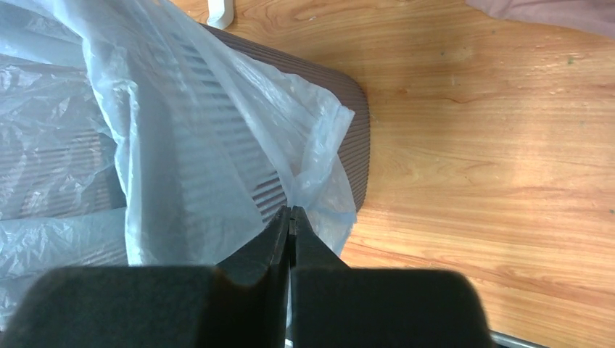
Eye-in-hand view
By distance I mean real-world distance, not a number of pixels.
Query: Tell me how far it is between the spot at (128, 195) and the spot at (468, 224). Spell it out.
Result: Thirty-three centimetres
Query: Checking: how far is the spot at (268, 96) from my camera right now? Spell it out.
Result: Sixteen centimetres
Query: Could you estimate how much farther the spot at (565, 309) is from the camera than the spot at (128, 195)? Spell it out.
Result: Twenty centimetres
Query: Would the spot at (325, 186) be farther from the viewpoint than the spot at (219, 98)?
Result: Yep
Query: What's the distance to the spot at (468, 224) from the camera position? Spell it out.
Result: Thirty-three centimetres
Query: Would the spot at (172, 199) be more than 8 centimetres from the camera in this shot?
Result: Yep
